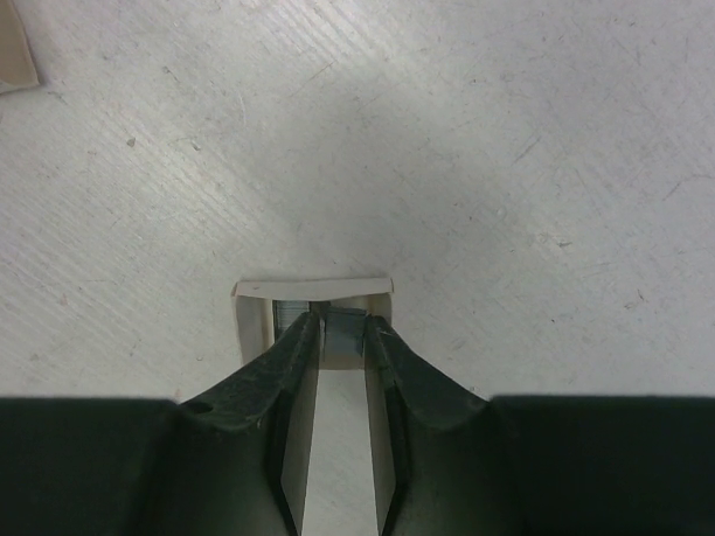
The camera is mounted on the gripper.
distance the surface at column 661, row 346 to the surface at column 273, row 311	146 mm.
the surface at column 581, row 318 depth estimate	169 mm.
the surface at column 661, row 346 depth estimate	174 mm.
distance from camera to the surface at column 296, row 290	157 mm.
